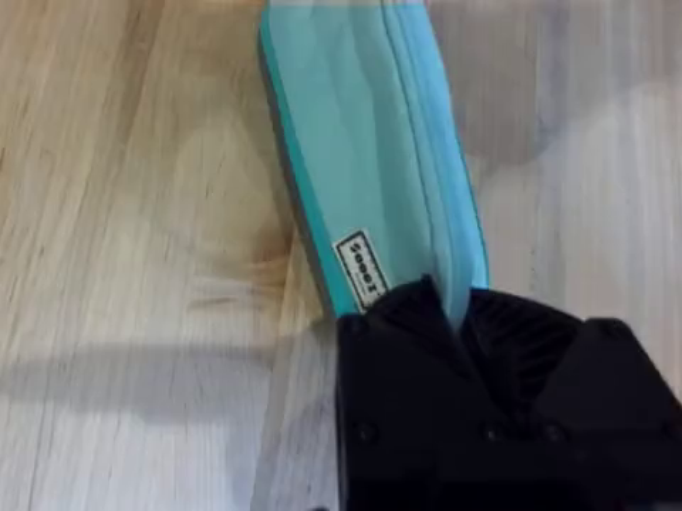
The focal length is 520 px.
### Please identify which of point (569,266) and the small white label at (361,267) is nearest the camera.
a. point (569,266) b. the small white label at (361,267)
b

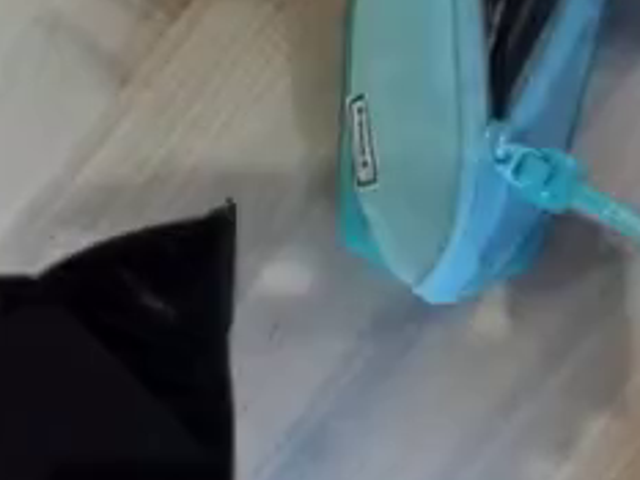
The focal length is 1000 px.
### Please identify which of the bag at (468,26) and point (633,330) is nearest the camera.
a. the bag at (468,26) b. point (633,330)
a

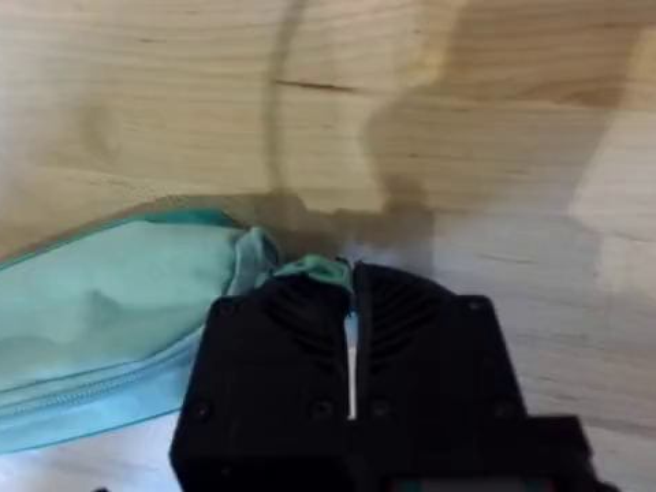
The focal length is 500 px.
### Please identify which of point (265,183) and point (421,47) is nearest the camera.
a. point (265,183) b. point (421,47)
b

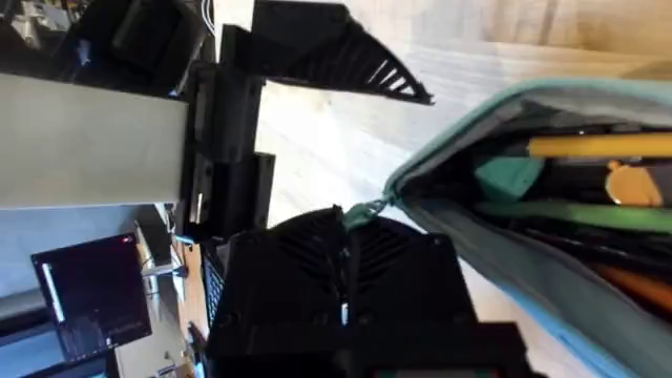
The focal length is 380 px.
### Please identify which of the light green pen at (588,214) and point (483,34) is nearest the camera.
a. the light green pen at (588,214) b. point (483,34)
a

